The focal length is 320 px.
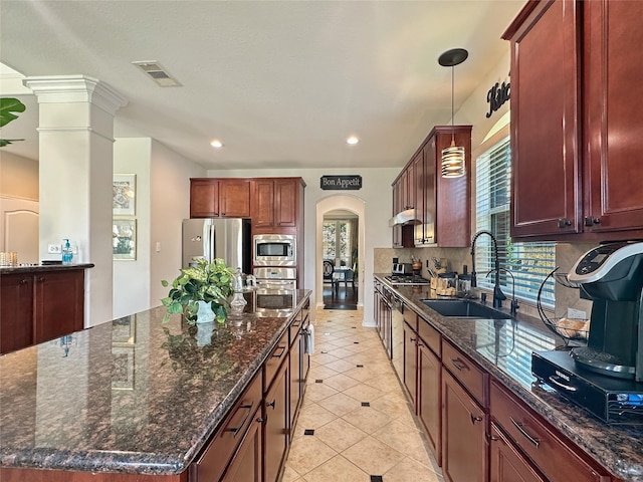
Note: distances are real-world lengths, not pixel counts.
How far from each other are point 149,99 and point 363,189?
3.59 meters

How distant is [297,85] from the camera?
9.11ft

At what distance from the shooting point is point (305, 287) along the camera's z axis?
564 cm

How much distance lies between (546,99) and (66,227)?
3.58 metres

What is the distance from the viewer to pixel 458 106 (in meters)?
3.17

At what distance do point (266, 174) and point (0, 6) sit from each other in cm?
399

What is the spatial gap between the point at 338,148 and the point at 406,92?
176cm

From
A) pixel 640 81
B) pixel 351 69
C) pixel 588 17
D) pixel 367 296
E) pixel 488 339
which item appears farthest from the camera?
pixel 367 296

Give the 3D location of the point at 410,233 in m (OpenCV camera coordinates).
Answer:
(1.33, -0.11, 4.77)

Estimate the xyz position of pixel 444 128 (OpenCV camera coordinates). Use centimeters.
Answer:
(112, -103, 290)

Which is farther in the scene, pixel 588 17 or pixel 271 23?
pixel 271 23

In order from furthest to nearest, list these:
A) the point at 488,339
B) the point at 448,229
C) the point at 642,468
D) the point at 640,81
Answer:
1. the point at 448,229
2. the point at 488,339
3. the point at 640,81
4. the point at 642,468

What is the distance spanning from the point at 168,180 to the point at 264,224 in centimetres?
155

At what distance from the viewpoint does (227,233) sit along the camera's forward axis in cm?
505

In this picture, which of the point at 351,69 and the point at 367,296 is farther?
the point at 367,296

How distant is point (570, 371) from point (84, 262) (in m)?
3.39

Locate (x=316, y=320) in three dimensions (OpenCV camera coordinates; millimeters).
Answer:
(-86, 1524, 6090)

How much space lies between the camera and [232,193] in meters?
5.28

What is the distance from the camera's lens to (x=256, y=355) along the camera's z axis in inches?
45.1

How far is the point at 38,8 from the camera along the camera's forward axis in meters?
1.91

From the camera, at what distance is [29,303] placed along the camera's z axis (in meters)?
2.28

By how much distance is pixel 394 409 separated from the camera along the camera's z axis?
2.70m

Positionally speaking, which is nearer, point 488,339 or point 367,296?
point 488,339
